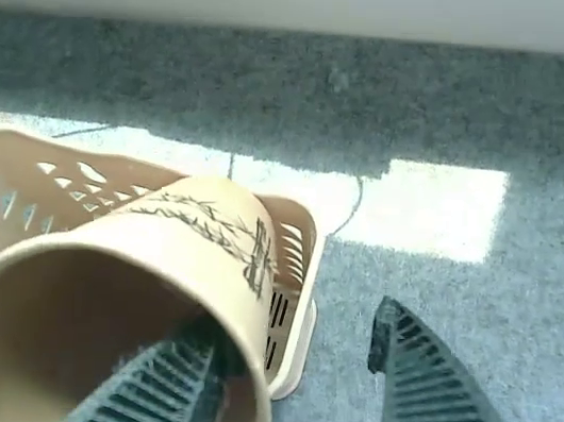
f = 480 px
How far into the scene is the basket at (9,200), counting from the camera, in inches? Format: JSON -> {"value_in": 8}
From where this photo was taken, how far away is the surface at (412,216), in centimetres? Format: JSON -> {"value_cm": 34}
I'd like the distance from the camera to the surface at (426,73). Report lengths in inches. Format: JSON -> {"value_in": 15}
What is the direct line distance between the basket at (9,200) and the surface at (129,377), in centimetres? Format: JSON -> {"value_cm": 16}
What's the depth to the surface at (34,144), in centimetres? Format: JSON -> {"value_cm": 20}
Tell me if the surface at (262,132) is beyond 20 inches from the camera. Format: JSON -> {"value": false}
